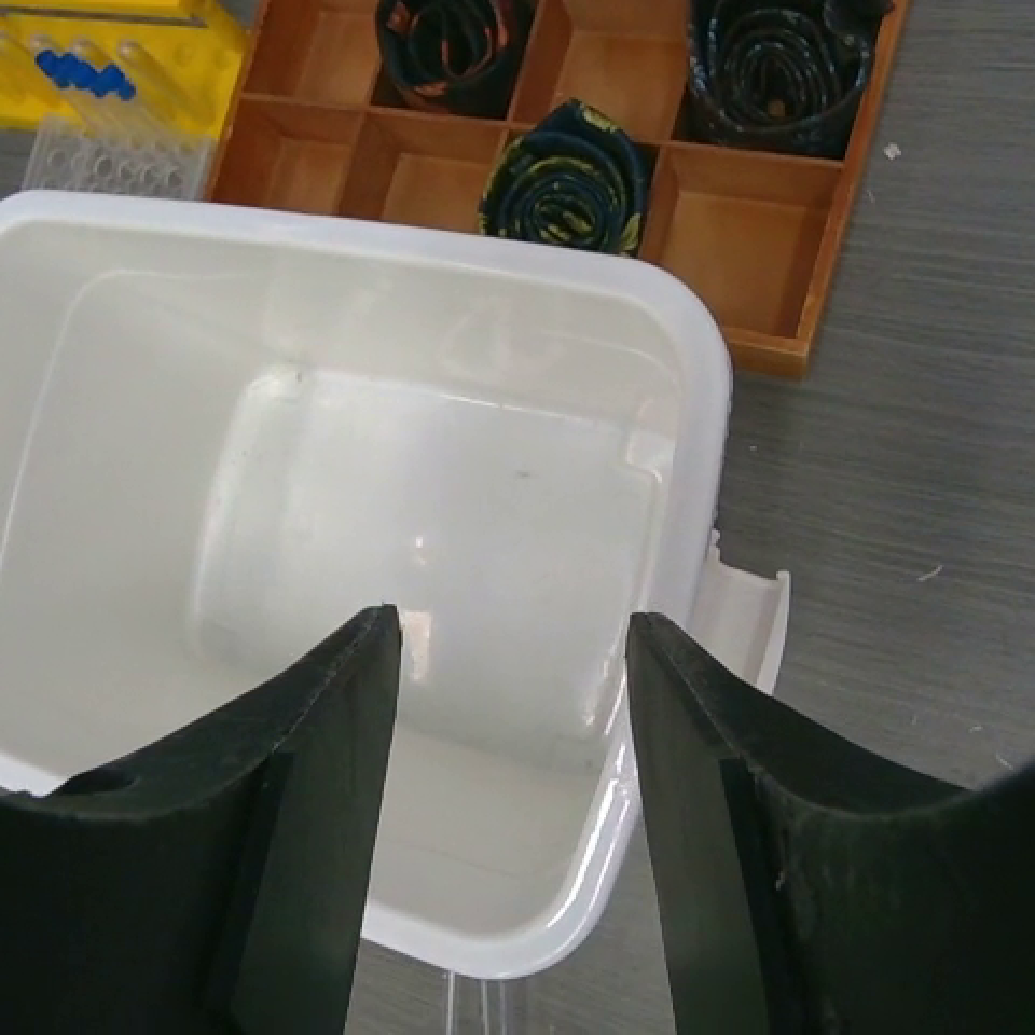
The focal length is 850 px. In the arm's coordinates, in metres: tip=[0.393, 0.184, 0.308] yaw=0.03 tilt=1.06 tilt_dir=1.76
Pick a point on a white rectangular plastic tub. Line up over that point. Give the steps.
White rectangular plastic tub: at (205, 430)
Where the gripper would land: (682, 651)
Gap right in the picture: about -0.272 m
Gap up in the picture: about 0.130 m
Picture right, in the arm's axes = (cos(yaw), sin(yaw)) = (cos(0.03), sin(0.03)) = (1.000, 0.030)
Picture up, in the arm's axes = (-sin(yaw), cos(yaw)) = (-0.030, 1.000)
Move = gap right * picture right + gap up * picture up = -0.272 * (1.000, 0.030) + 0.130 * (-0.030, 1.000) = (-0.276, 0.122) m
Target = tip + move = (0.393, 0.184) + (-0.276, 0.122) = (0.117, 0.306) m
Length of the move = sqrt((-0.276)^2 + 0.122^2) = 0.302 m
Lined up before moving (within 0.02 m)? 0.302 >= 0.02, so no
